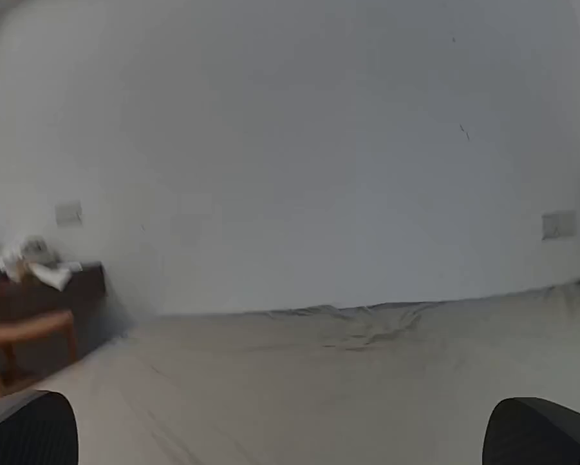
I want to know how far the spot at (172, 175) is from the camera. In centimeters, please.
147.8 cm
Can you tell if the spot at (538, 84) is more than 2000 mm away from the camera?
No
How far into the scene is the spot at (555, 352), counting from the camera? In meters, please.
0.744 m
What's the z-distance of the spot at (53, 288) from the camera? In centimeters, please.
122.8 cm
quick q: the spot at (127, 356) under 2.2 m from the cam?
Yes
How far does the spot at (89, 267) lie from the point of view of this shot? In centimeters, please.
148.8 cm
